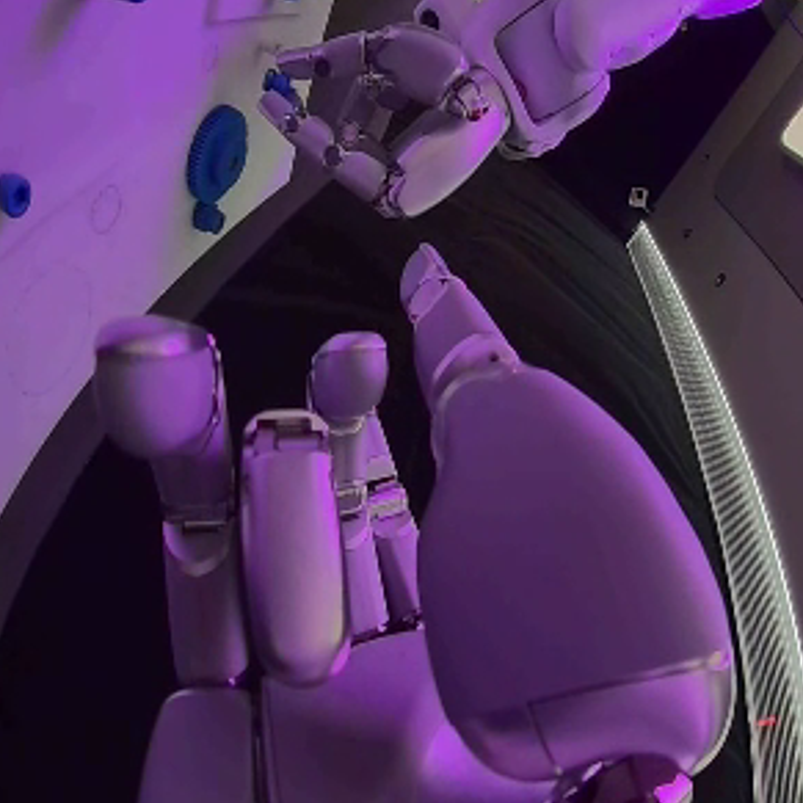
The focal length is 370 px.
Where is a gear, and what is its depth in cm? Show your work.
Position in the image: (216, 158)
Endpoints: (210, 203), (224, 105)
Apparent size = sqrt((224 - 210)^2 + (203 - 105)^2) = 99 px
Actual size ≈ 6.0 cm
Distance from the camera = focal length * actual size / apparent size = 370 * 6.0 / 99 = 22.4 cm
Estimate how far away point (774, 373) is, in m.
1.501
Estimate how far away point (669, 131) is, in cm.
261.9
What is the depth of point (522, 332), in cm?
133.0
